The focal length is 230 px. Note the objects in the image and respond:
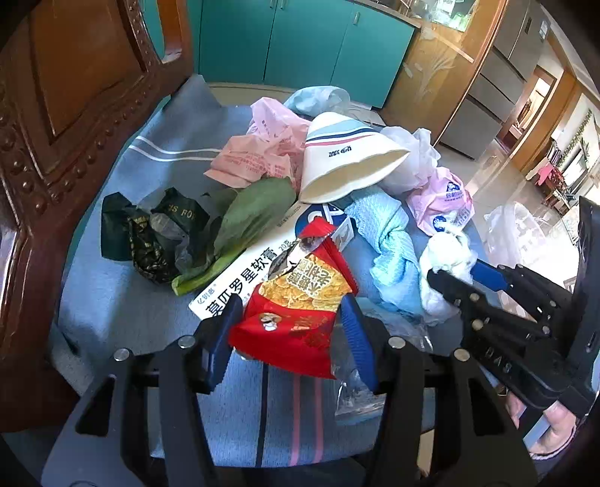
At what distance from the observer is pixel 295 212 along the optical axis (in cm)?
17.7

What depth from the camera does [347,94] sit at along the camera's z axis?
26.7 cm

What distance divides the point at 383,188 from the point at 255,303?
15.9 centimetres

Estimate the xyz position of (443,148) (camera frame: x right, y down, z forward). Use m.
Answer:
(1.197, -0.721, 1.405)

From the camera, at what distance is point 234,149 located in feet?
0.556

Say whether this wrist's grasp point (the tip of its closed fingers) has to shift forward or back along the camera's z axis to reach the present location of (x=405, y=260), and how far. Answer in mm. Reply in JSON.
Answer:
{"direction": "forward", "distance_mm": 37}

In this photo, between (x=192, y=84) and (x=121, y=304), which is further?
(x=192, y=84)

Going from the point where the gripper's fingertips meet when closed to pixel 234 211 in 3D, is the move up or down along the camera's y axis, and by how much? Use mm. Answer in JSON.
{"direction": "up", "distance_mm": 53}

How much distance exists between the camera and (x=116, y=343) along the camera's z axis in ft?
0.375

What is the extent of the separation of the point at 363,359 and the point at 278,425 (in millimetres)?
83

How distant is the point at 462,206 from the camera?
185mm

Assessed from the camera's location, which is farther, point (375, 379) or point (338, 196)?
point (338, 196)

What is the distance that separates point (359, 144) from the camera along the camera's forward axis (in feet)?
0.552

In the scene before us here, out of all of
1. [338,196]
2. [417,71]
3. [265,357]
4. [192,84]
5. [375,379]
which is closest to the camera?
[375,379]

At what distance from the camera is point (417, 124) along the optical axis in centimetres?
103.8

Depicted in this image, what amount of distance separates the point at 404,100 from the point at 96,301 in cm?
162.7

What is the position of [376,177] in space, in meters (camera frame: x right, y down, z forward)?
(0.069, -0.051, 0.172)

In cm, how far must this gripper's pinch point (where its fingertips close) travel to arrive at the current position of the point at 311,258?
2.8

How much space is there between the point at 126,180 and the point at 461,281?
1.017ft

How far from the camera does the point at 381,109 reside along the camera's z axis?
1.404 metres

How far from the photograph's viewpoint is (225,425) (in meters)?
0.102

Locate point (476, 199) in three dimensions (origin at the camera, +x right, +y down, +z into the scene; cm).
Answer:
(124.9, -27.9, 115.4)

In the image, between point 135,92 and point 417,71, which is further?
point 417,71

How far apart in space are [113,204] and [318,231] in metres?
0.140

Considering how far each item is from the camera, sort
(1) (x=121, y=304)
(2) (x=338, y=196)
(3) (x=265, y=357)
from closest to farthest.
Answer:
(3) (x=265, y=357)
(1) (x=121, y=304)
(2) (x=338, y=196)

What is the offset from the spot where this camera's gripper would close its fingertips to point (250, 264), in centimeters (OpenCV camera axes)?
(-2.5, -2.0, 1.6)

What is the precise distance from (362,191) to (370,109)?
63.42 inches
